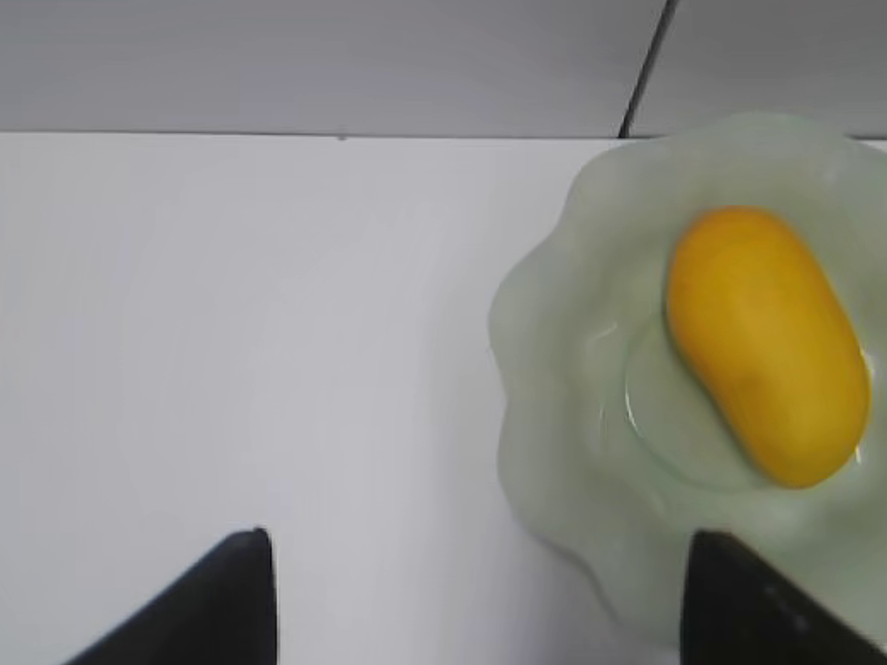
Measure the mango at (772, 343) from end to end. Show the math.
Physical size ≈ 11.3 cm
Opposite edges: (692, 222), (848, 457)
Size in pixels = sqrt((848 - 692)^2 + (457 - 222)^2) = 282 px
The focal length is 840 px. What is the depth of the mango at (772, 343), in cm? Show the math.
Distance = focal length * physical size / size in pixels = 840 * 11.3 / 282 = 33.7 cm
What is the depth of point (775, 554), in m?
0.355
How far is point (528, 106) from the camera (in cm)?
37.5
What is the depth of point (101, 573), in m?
0.371
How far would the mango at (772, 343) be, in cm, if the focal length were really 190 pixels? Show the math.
Distance = focal length * physical size / size in pixels = 190 * 11.3 / 282 = 7.6 cm
